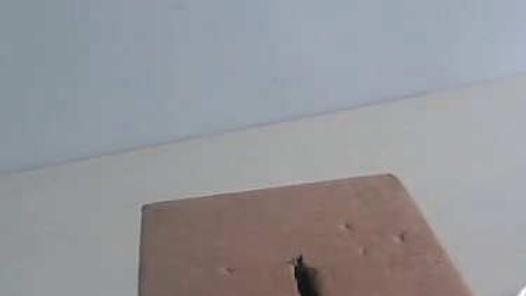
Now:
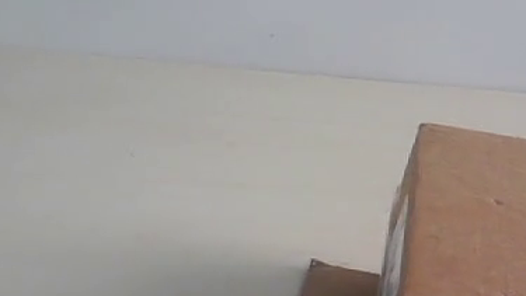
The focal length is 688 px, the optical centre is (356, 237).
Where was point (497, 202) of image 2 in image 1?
[229, 271]
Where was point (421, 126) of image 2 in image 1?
[144, 209]
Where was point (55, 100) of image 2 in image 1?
out of view
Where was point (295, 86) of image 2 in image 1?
[35, 183]
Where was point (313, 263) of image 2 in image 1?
out of view
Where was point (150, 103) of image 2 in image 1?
out of view
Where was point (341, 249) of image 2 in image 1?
out of view
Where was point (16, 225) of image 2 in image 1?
out of view
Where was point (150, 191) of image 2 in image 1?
out of view
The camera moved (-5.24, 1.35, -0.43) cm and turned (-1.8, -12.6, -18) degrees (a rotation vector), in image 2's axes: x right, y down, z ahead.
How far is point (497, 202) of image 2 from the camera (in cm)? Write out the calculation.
Same point in image 1: (229, 271)
Lens distortion: small
Without the rotation = (229, 271) rotated by (1.8, 12.6, 18) degrees = (378, 232)
Disparity in x = 378 - 497 = -119 px
Pixels from centre = 378 - 356 = 22 px
Depth = (focal length * move right - pixels from centre * move ahead) / disparity = (688 * (-5.24) - 22 * (-0.43)) / (-119) = (-3605.12 - (-9.46)) / (-119) = -3595.66 / (-119) = 30.2 cm
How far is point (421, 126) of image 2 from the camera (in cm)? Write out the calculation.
Same point in image 1: (144, 209)
Lens distortion: small
Without the rotation = (144, 209) rotated by (1.8, 12.6, 18) degrees = (320, 150)
Disparity in x = 320 - 421 = -101 px
Pixels from centre = 320 - 356 = -36 px
Depth = (focal length * move right - pixels from centre * move ahead) / disparity = (688 * (-5.24) - (-36) * (-0.43)) / (-101) = (-3605.12 - 15.48) / (-101) = -3620.6 / (-101) = 35.8 cm
